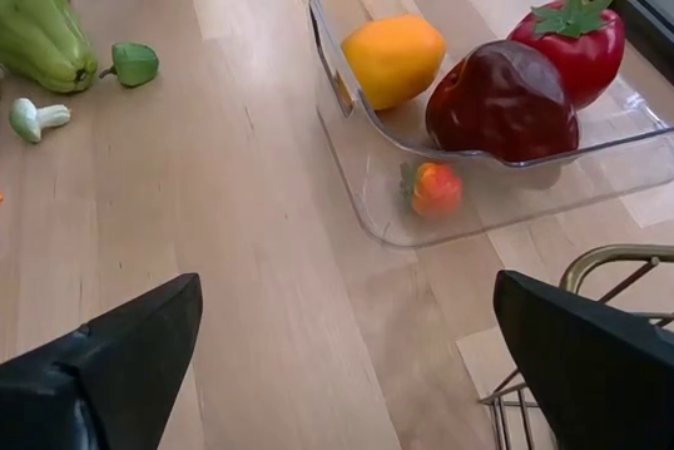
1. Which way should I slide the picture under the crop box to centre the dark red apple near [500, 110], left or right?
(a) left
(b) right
a
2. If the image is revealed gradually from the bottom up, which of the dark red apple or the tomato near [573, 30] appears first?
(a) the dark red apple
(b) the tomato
a
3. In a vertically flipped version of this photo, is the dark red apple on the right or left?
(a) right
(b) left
a
